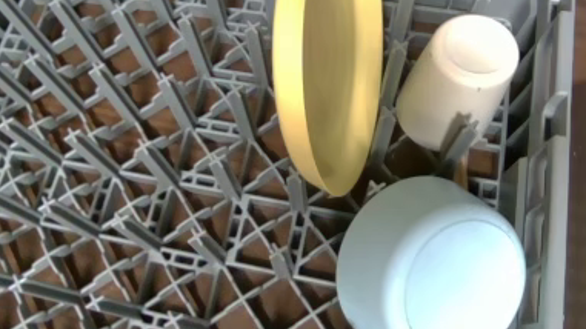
How far is the spot at [409, 237] from me, looking through this camera? (Unit: centimetres) No need to be exact.
Answer: 28cm
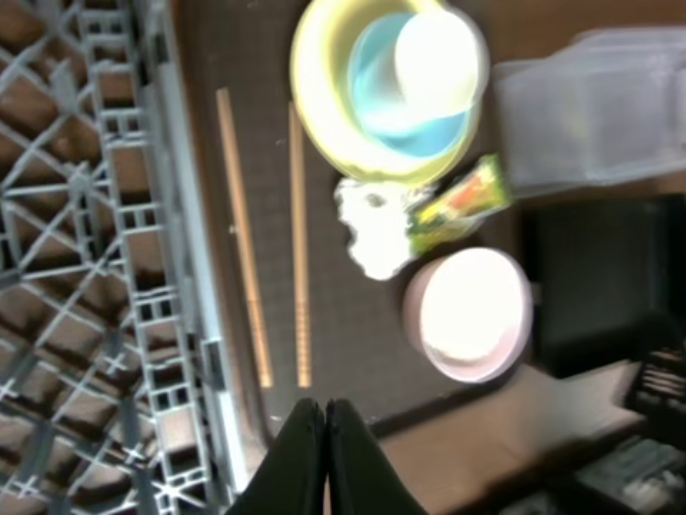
How far is the spot at [150, 265] from me, looking through this camera? (Unit: centimetres) No need to be exact.
Answer: 33cm
